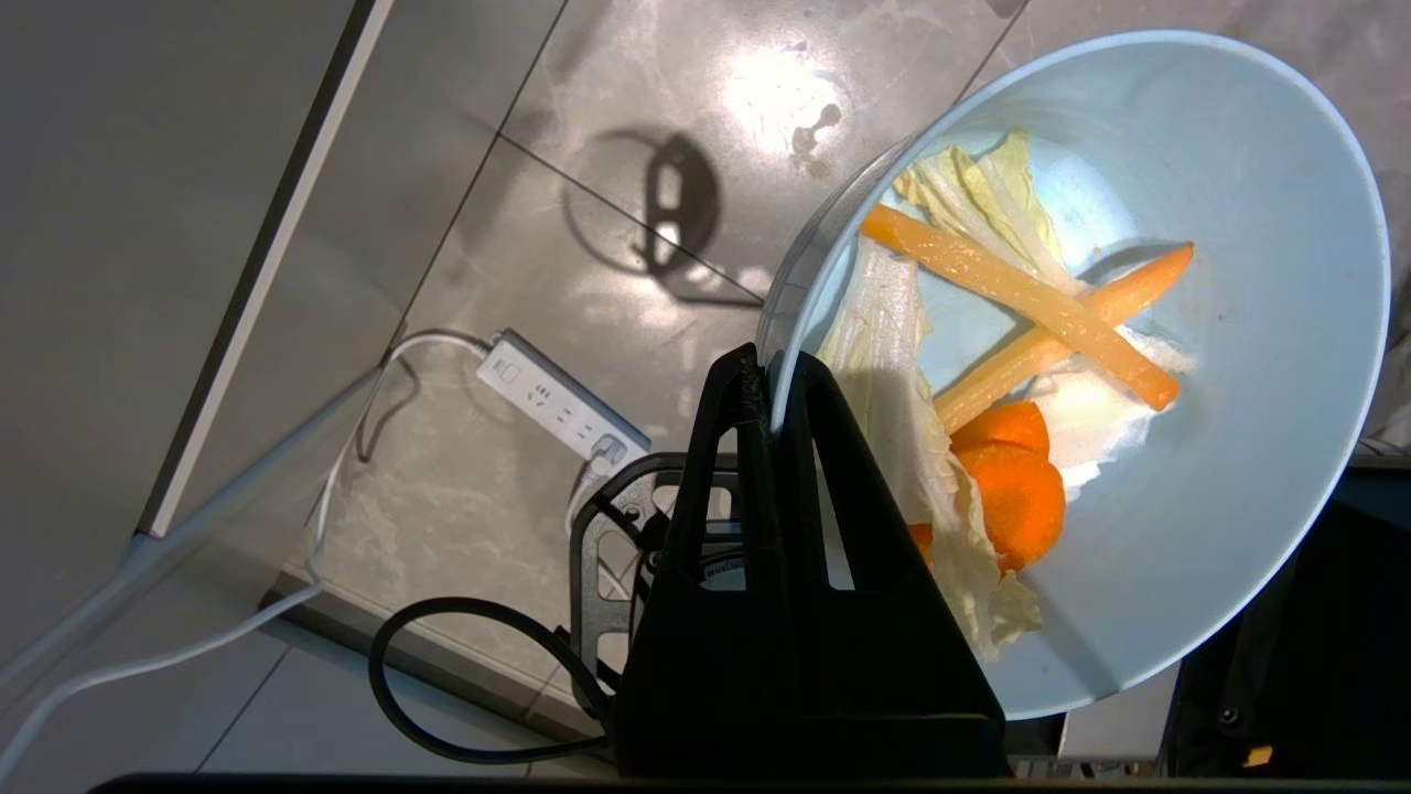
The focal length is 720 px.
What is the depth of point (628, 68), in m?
0.696
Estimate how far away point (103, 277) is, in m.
0.231
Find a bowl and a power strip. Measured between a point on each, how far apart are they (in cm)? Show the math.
Bowl: at (1271, 310), depth ≈ 19.1 cm
Power strip: at (531, 382), depth ≈ 78.8 cm
Offset across the image ≈ 34.5 cm
Depth offset = 78.8 - 19.1 = 59.7 cm
Straight-line distance = √(offset across the image² + depth offset²) = √(34.5² + 59.7²) = 69.0 cm
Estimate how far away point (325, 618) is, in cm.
94.2
